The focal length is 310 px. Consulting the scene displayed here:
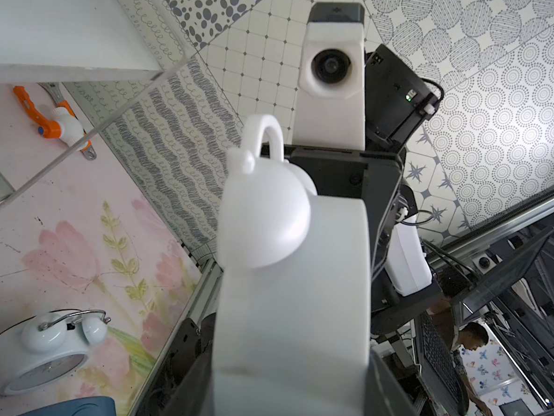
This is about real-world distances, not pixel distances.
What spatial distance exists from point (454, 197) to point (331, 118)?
0.68 meters

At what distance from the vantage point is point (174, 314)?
0.62 meters

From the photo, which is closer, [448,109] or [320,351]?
[320,351]

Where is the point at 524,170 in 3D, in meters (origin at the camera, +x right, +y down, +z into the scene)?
(0.567, -0.081, 0.702)

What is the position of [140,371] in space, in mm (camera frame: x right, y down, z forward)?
(-209, 235, 501)

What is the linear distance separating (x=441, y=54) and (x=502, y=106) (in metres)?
0.17

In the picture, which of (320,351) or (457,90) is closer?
(320,351)

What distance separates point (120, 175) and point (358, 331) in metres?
0.69

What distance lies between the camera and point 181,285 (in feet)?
2.23

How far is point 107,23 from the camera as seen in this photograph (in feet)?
0.64

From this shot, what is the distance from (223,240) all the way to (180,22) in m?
0.71

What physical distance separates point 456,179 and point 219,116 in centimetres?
56.7

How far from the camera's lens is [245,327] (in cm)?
8.8

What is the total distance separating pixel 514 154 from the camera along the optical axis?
0.69 meters

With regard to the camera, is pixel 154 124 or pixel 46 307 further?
pixel 154 124

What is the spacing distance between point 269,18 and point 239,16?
0.211 ft

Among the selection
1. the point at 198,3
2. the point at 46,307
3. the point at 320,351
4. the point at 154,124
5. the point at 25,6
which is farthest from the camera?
the point at 154,124

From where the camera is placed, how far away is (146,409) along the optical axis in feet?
1.57

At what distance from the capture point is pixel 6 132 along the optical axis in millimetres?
490

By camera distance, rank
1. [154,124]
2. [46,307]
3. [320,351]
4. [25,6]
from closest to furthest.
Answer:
[320,351] < [25,6] < [46,307] < [154,124]

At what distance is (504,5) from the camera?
1.927ft

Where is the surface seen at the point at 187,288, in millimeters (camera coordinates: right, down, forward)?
(-193, 162, 695)

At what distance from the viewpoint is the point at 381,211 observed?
0.551ft
